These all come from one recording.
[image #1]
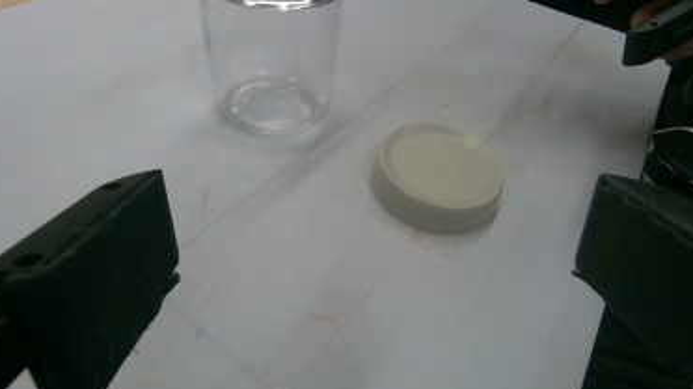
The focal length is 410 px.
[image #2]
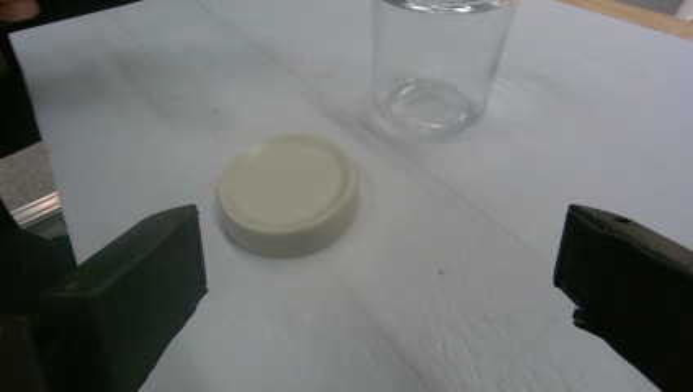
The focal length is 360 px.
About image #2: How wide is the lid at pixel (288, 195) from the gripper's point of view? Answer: It measures about 8.0 centimeters.
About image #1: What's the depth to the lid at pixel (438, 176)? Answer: Maybe 24.8 centimeters.
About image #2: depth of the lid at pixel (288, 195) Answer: Roughly 20.1 centimeters from the viewpoint.
